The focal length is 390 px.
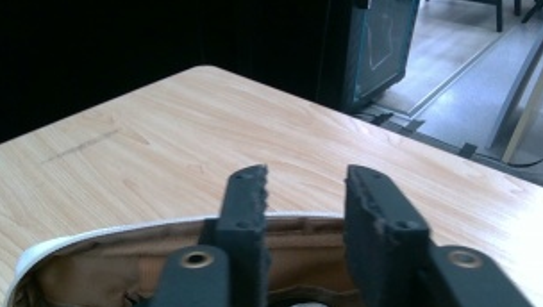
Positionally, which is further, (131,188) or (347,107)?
(347,107)

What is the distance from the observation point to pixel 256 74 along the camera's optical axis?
5.036 ft

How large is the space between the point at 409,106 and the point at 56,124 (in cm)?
161.3

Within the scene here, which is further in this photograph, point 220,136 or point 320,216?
point 220,136

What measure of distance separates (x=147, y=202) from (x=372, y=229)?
29.6 centimetres

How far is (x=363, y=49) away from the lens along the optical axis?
4.960 feet

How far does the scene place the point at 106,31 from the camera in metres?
1.117

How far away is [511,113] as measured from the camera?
149.6cm

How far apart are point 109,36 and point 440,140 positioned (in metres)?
1.253

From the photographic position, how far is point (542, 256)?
293 mm

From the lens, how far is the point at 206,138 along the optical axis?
1.421 ft

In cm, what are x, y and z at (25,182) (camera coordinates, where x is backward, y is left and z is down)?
(-37.0, 23.5, 2.8)

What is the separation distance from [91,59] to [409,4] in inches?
50.94

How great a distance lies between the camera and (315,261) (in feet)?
0.613

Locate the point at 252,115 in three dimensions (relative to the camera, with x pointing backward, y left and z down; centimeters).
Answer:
(-47.5, 2.3, -4.6)

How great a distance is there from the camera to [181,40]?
4.389 feet

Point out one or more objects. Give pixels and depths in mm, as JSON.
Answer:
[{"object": "pouch", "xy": [118, 270], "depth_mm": 183}]

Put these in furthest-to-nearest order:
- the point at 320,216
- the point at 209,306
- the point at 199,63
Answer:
the point at 199,63
the point at 320,216
the point at 209,306
